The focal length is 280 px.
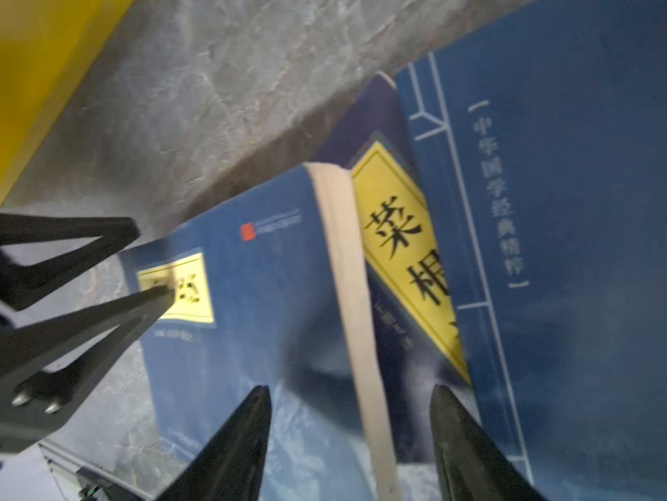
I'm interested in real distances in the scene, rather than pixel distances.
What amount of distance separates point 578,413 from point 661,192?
5.8cm

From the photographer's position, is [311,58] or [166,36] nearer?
[311,58]

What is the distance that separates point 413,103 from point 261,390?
0.09m

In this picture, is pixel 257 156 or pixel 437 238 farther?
pixel 257 156

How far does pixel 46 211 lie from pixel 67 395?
0.24 m

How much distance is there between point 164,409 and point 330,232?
19.4cm

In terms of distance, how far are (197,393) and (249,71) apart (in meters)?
0.17

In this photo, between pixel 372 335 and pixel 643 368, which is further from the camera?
pixel 372 335

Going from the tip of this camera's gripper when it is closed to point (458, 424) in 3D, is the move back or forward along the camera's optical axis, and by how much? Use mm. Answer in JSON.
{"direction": "back", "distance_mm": 22}

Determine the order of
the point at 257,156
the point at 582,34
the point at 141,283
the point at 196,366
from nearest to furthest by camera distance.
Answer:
the point at 582,34 → the point at 257,156 → the point at 196,366 → the point at 141,283

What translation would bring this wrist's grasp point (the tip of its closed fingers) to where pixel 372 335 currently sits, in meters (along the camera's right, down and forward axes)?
(0.010, -0.018, 0.009)

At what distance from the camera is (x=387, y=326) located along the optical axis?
10.6 centimetres

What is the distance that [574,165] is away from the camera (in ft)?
0.21

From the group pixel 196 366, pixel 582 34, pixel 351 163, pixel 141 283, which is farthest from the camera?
pixel 141 283

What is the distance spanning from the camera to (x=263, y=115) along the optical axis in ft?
0.45

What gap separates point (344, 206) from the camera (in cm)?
9.7

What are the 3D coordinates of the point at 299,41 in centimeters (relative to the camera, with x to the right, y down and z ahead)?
(-1.5, -8.4, 11.9)

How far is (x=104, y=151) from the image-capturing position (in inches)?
8.49

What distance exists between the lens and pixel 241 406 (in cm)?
8.3

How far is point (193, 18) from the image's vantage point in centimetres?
14.3

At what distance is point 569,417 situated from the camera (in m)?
0.08

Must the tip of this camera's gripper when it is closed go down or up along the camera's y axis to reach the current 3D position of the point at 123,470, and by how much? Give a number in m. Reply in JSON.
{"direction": "down", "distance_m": 0.226}

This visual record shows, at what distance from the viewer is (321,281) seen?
10.0 cm

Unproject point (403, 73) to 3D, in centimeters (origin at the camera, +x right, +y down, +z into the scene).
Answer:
(2.0, -4.6, 7.6)

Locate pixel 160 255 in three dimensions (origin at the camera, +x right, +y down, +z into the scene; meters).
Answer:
(-0.101, 0.002, 0.171)

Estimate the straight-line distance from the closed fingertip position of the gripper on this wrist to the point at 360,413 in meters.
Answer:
0.01

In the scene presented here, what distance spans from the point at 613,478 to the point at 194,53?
0.23 metres
